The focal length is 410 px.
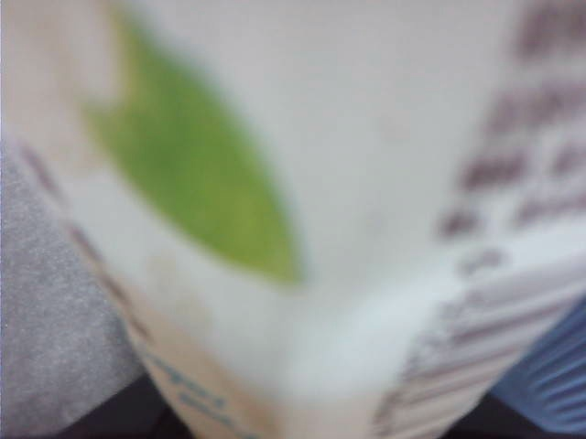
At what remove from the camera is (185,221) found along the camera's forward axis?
5.6 centimetres

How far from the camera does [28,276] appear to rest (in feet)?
0.604

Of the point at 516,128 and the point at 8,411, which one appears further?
the point at 8,411

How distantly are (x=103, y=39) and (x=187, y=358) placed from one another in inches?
2.60

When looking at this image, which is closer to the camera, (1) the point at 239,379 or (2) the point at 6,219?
(1) the point at 239,379

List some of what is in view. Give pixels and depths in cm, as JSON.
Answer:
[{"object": "green leaf", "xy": [202, 183], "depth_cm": 5.3}]

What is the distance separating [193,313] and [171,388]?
0.099 ft

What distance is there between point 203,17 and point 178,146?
0.016 metres

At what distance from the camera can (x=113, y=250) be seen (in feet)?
0.206

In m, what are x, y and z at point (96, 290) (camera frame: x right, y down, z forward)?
(-0.089, 0.031, 0.183)

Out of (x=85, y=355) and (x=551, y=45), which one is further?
(x=85, y=355)

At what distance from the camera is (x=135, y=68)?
2.05 inches

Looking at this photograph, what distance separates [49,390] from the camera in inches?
6.20

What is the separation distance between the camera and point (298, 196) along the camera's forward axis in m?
0.051

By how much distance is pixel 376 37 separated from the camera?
0.047 metres

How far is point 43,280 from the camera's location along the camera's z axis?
0.602ft

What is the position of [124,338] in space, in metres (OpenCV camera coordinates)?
(-0.071, 0.048, 0.170)
